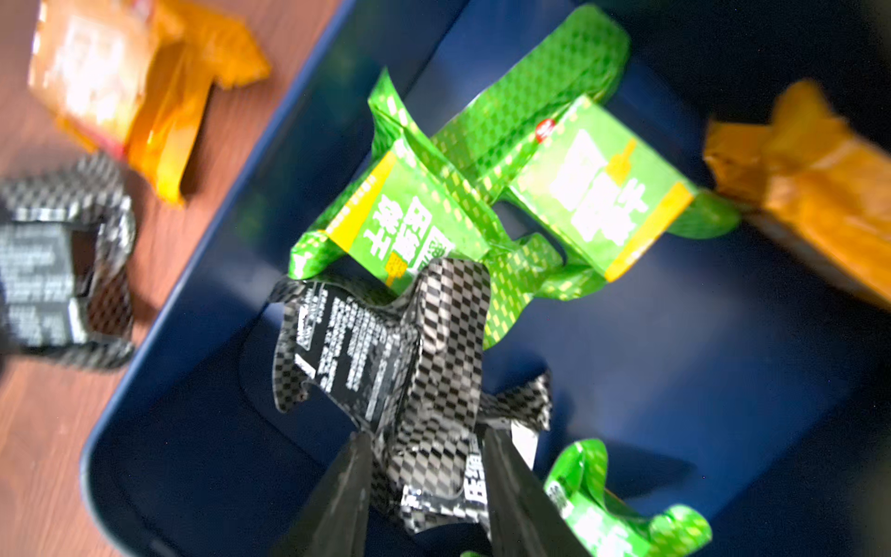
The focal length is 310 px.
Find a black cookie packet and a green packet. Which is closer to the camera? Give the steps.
Black cookie packet: pixel (394, 358), depth ≈ 9.1 cm
Green packet: pixel (610, 528), depth ≈ 11.5 cm
Depths: 9.1 < 11.5
Closer: black cookie packet
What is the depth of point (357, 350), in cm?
9.7
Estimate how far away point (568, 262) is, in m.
0.111
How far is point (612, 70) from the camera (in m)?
0.102
